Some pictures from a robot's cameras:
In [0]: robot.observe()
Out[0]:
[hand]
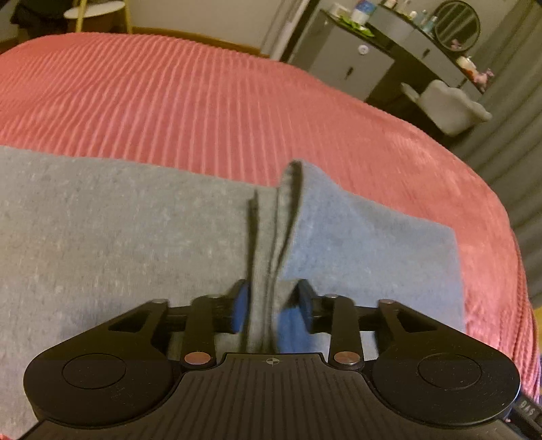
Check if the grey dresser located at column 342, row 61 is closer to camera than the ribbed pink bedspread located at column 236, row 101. Nope
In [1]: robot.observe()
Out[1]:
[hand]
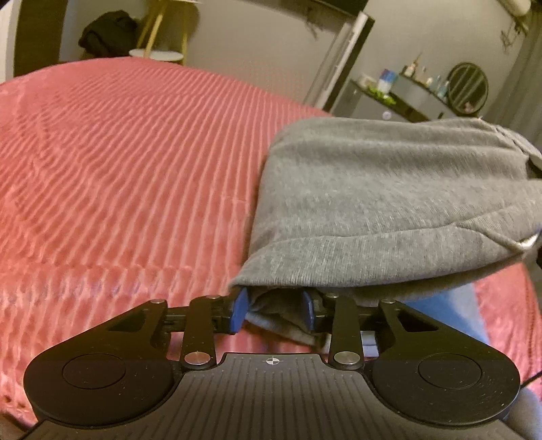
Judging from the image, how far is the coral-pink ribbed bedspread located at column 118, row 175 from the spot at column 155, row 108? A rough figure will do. 17 centimeters
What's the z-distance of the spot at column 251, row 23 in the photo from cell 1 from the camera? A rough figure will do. 131 centimeters
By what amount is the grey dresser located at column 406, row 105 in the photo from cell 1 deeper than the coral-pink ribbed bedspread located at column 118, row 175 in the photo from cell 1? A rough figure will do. 110 centimeters
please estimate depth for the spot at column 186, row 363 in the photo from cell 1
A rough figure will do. 6 centimeters
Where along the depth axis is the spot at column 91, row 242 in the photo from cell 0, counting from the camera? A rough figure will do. 13 centimeters
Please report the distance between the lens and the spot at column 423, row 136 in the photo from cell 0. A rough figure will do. 50 centimeters
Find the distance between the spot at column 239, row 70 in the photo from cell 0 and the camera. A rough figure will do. 31 centimeters
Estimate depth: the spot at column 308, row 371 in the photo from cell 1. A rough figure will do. 6 centimeters
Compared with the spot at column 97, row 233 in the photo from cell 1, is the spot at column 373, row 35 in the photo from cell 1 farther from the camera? Yep
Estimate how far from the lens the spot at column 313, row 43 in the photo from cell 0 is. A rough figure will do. 108 centimeters
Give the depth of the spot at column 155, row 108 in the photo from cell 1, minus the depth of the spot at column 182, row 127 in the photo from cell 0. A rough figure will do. 11 centimeters
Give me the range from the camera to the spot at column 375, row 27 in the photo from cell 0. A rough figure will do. 103 centimeters
